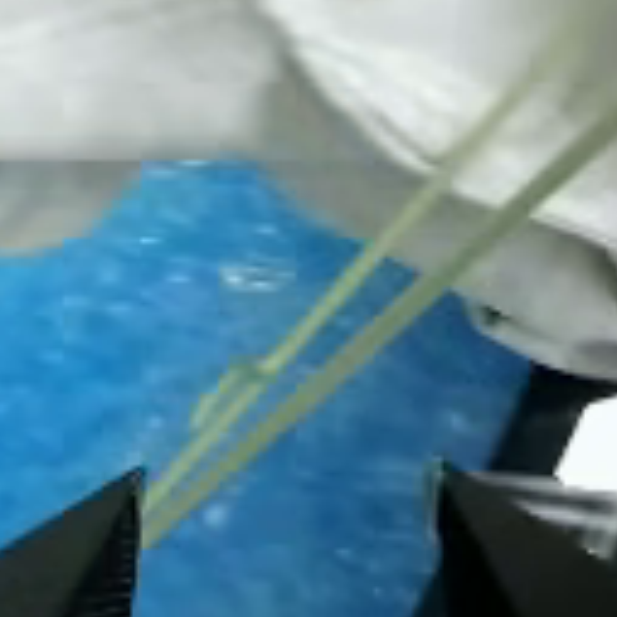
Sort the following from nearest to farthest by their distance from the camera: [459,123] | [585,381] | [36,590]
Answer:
[36,590] < [459,123] < [585,381]

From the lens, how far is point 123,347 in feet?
1.080

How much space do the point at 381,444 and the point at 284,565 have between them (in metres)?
0.047

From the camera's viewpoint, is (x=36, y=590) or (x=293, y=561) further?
(x=293, y=561)

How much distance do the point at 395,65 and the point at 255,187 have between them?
0.087m

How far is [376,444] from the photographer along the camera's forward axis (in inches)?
13.95

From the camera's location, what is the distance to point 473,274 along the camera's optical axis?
1.060ft

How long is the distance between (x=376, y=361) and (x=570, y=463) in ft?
0.249

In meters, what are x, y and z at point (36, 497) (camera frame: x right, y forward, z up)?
(-0.074, 0.316, -0.052)

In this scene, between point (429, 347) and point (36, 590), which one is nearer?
point (36, 590)

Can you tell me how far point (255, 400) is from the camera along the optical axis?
0.341 meters

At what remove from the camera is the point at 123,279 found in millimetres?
331

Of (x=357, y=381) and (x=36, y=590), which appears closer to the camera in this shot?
(x=36, y=590)

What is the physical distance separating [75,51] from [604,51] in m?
0.134

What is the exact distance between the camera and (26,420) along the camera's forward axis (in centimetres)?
31.8

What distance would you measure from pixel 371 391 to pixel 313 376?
0.77 inches

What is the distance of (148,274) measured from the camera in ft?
1.094

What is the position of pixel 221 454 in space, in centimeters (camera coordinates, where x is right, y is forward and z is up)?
(-2.5, 33.6, -4.2)

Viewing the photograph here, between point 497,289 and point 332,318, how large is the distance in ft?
0.176

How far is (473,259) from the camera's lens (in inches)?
11.99

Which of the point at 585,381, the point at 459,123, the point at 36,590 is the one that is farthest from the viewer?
the point at 585,381

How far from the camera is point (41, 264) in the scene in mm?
323

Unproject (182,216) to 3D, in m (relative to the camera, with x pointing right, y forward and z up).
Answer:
(-0.037, 0.339, 0.027)
